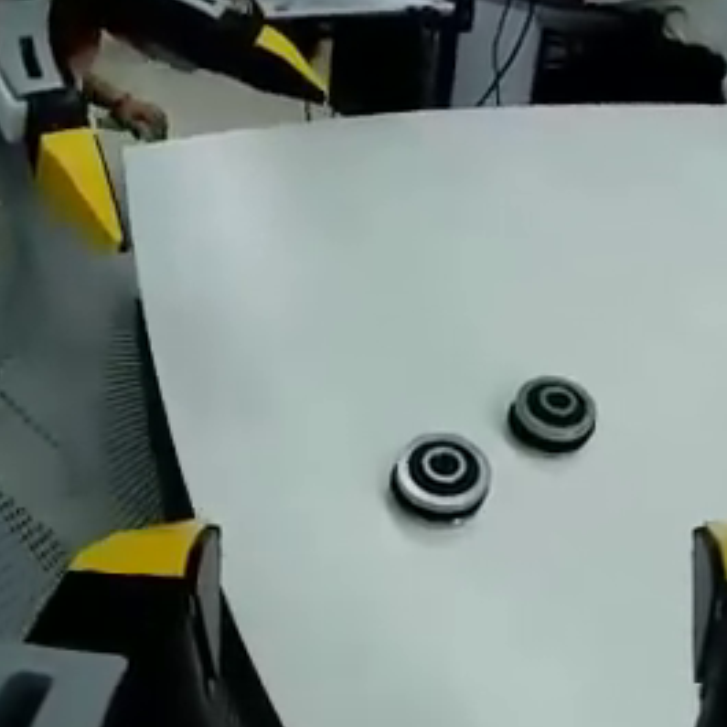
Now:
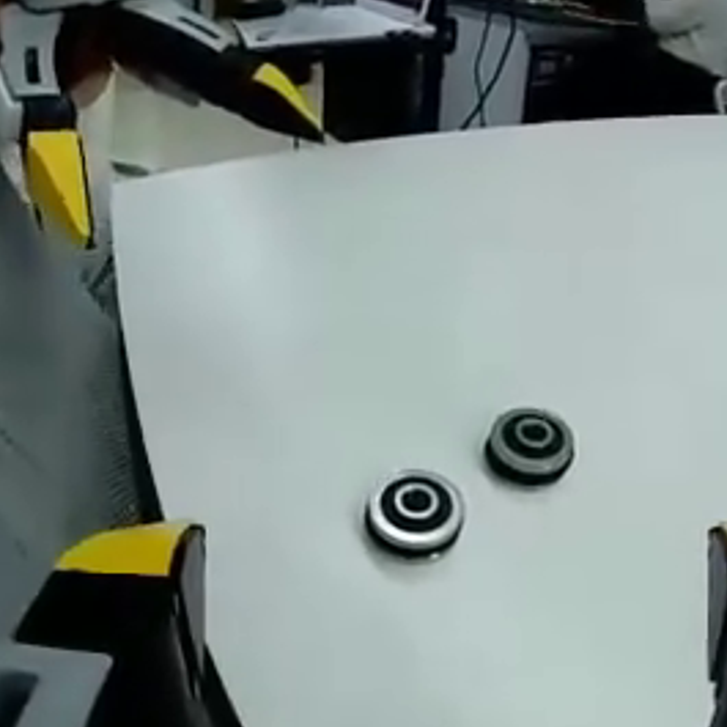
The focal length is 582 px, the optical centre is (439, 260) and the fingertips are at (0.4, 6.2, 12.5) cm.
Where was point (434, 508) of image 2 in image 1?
[462, 473]
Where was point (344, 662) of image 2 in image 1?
[369, 628]
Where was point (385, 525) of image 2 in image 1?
[412, 487]
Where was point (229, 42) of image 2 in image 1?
[228, 8]
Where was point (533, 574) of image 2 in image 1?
[556, 542]
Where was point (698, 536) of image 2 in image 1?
[687, 535]
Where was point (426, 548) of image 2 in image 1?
[451, 512]
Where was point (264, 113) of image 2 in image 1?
[268, 78]
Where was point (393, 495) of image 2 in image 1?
[421, 458]
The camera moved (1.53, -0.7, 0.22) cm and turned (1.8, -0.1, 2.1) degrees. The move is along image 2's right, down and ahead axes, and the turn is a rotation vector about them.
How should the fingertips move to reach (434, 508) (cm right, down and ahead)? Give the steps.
Match in image 1: (462, 473)
Lens distortion: large, but it has little effect on this depth
Corrected for the turn = (462, 473) rotated by (-1.8, 0.1, -2.1) degrees = (472, 493)
Shift in x = 472 − 434 = 38 px
Pixels from centre = 472 − 439 = 33 px
Depth = (focal length × move right − pixels from centre × move ahead) ÷ shift = (582 × 1.53 − 33 × 0.22) ÷ 38 = (890.46 − 7.26) ÷ 38 = 883.2 ÷ 38 = 23.2 cm
Right of the camera ≈ -0.2 cm
Down from the camera ≈ 10.6 cm
Offset = (right, down, depth) − fingertips = (-0.2, 10.6, 23.2) − (0.4, 6.2, 12.5) = (-0.6, 4.4, 10.7) cm
Would the fingertips close on that exact spot? no
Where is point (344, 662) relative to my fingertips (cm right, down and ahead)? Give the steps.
Match in image 1: (369, 628)
Lens distortion: too large to triangulate
Depth by eye ≈ 18.2 cm
Right of the camera ≈ -3.7 cm
Down from the camera ≈ 15.4 cm
Offset = (right, down, depth) − fingertips = (-3.7, 15.4, 18.2) − (0.4, 6.2, 12.5) = (-4.1, 9.2, 5.7) cm
Would the fingertips close on that exact spot? no
